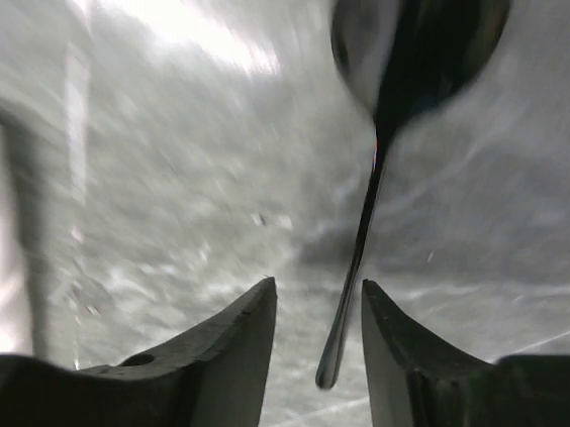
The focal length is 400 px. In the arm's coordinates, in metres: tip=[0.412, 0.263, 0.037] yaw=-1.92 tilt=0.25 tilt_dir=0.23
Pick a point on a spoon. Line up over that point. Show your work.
Spoon: pixel (405, 55)
Where the gripper would land: (323, 261)
Gap right in the picture: about 0.024 m
Gap up in the picture: about 0.080 m
Picture right, in the arm's axes = (cos(yaw), sin(yaw)) = (cos(-1.92), sin(-1.92)) = (-0.342, -0.940)
Picture up, in the arm's axes = (-sin(yaw), cos(yaw)) = (0.940, -0.342)
Move = gap right * picture right + gap up * picture up = 0.024 * (-0.342, -0.940) + 0.080 * (0.940, -0.342) = (0.067, -0.050) m
New position = tip + move = (0.412, 0.263) + (0.067, -0.050) = (0.479, 0.213) m
Length of the move = sqrt(0.067^2 + (-0.050)^2) = 0.084 m
Lined up before moving (within 0.02 m)? 0.084 >= 0.02, so no
